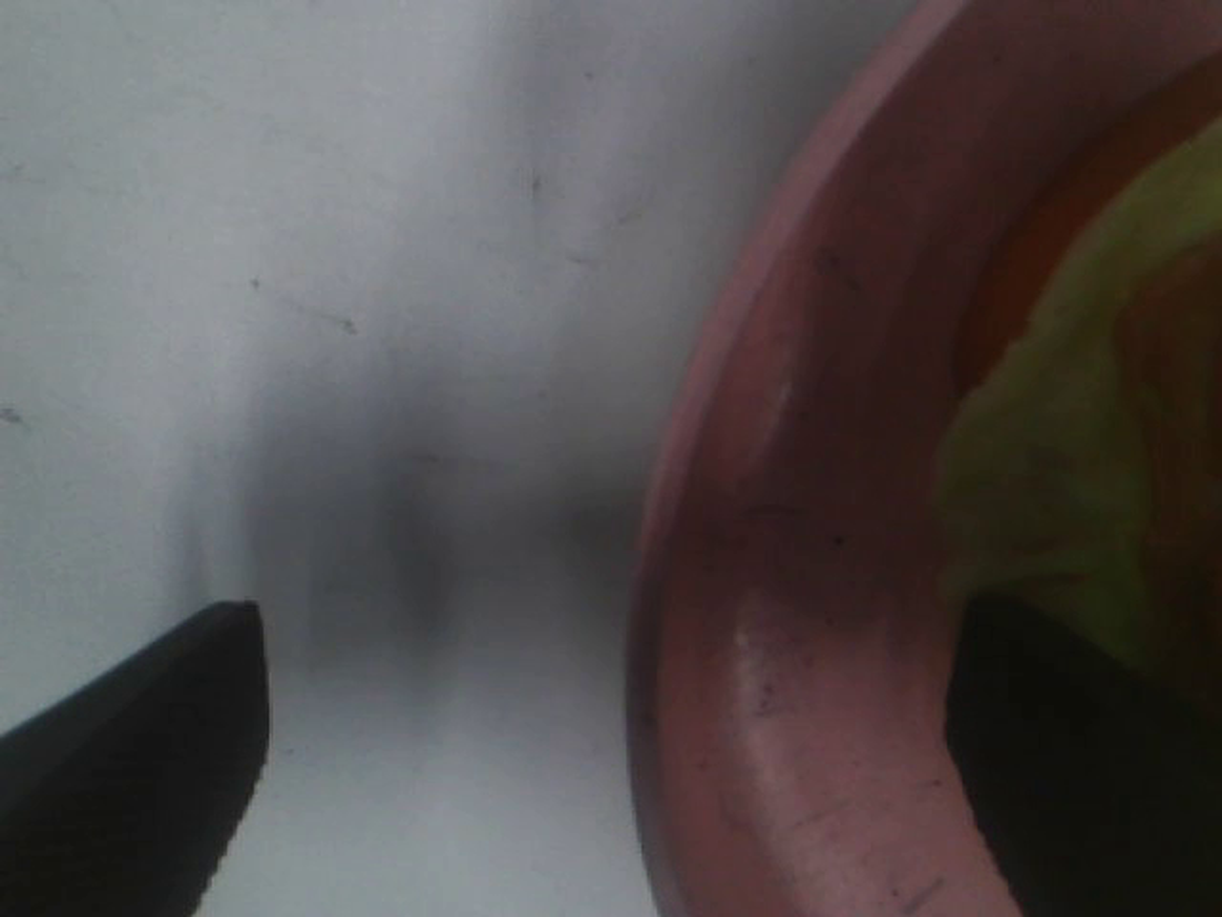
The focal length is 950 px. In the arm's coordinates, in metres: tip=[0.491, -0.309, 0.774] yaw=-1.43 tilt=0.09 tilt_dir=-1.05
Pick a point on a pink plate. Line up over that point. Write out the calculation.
Pink plate: pixel (764, 574)
Where the gripper would land: (599, 597)
Gap right in the picture ≈ 0.021 m
Gap up in the picture ≈ 0.010 m
Picture right, in the arm's axes = (cos(yaw), sin(yaw)) = (cos(-1.43), sin(-1.43)) = (0.140, -0.990)
Picture up, in the arm's axes = (-sin(yaw), cos(yaw)) = (0.990, 0.140)
Move = gap right × picture right + gap up × picture up = 0.021 × (0.140, -0.990) + 0.010 × (0.990, 0.140) = (0.013, -0.019) m
New position = tip + move = (0.491, -0.309) + (0.013, -0.019) = (0.504, -0.328) m
Distance to move = √(0.013² + (-0.019)²) = 0.023 m
Lined up before moving (within 0.02 m)? 0.023 ≥ 0.02, so no
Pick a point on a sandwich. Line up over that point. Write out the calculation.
Sandwich: pixel (1070, 438)
Where the gripper would land: (599, 597)
Gap right in the picture ≈ 0.053 m
Gap up in the picture ≈ 0.031 m
Picture right, in the arm's axes = (cos(yaw), sin(yaw)) = (cos(-1.43), sin(-1.43)) = (0.140, -0.990)
Picture up, in the arm's axes = (-sin(yaw), cos(yaw)) = (0.990, 0.140)
Move = gap right × picture right + gap up × picture up = 0.053 × (0.140, -0.990) + 0.031 × (0.990, 0.140) = (0.038, -0.048) m
New position = tip + move = (0.491, -0.309) + (0.038, -0.048) = (0.529, -0.357) m
Distance to move = √(0.038² + (-0.048)²) = 0.061 m
Lined up before moving (within 0.02 m)? 0.061 ≥ 0.02, so no
